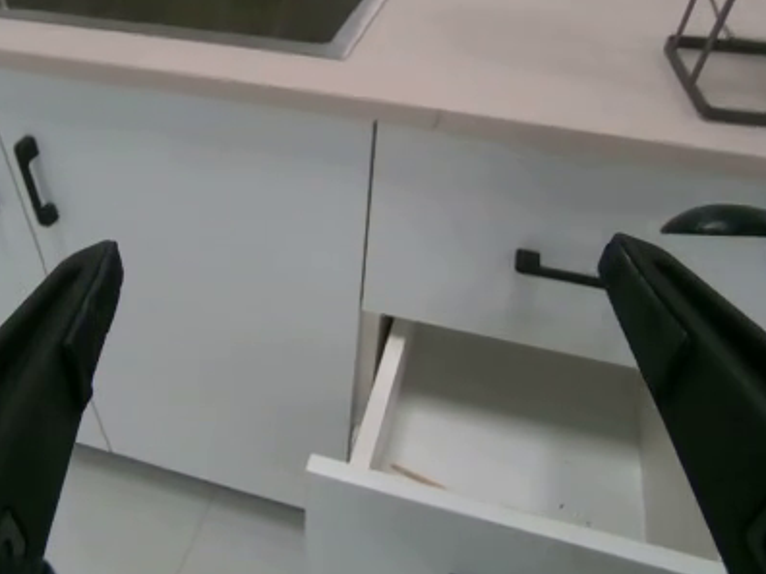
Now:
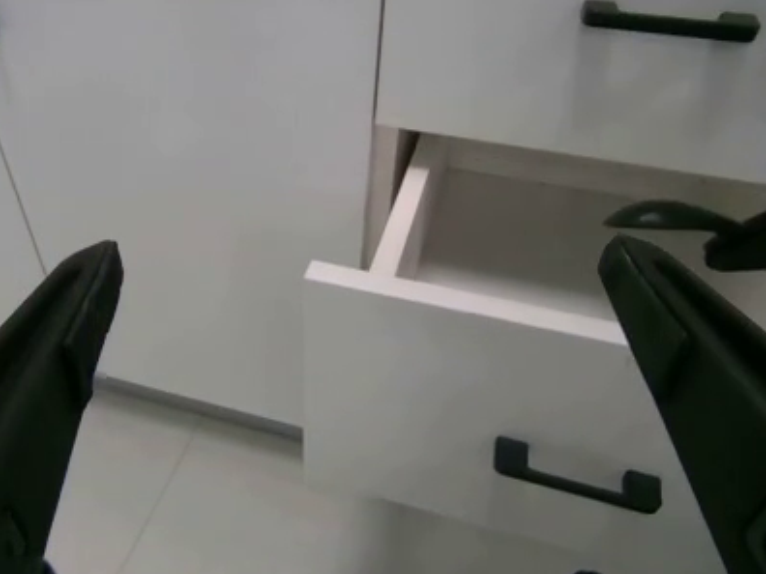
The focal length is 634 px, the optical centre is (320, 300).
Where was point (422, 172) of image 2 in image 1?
[400, 342]
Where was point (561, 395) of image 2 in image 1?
[492, 559]
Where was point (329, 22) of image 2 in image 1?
[326, 243]
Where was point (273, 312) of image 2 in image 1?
[278, 426]
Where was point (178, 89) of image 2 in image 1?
[205, 272]
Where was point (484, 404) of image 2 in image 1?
[437, 558]
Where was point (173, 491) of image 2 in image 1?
[189, 557]
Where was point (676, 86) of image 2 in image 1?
[590, 309]
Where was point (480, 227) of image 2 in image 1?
[451, 354]
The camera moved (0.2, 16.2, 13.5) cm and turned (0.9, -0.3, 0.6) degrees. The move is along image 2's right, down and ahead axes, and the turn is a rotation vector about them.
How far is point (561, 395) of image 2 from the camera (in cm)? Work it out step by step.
Same point in image 1: (492, 559)
Lens distortion: small
Corrected for the turn = (492, 559) rotated by (-0.9, 0.3, -0.6) degrees = (499, 569)
Parallax in y = 569 - 395 = 174 px
Pixels from centre = 569 - 300 = 269 px
Depth = (focal length × move down - pixels from centre × move ahead) / parallax = (634 × 16.2 - 269 × 13.5) / 174 = (10270.8 - 3631.5) / 174 = 6639.3 / 174 = 38.2 cm
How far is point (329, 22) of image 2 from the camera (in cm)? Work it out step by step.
Same point in image 1: (326, 243)
Lens distortion: small
Corrected for the turn = (326, 243) rotated by (-0.9, 0.3, -0.6) degrees = (329, 253)
Parallax in y = 253 - 22 = 231 px
Pixels from centre = 253 - 300 = -47 px
Depth = (focal length × move down - pixels from centre × move ahead) / parallax = (634 × 16.2 - (-47) × 13.5) / 231 = (10270.8 - (-634.5)) / 231 = 10905.3 / 231 = 47.2 cm
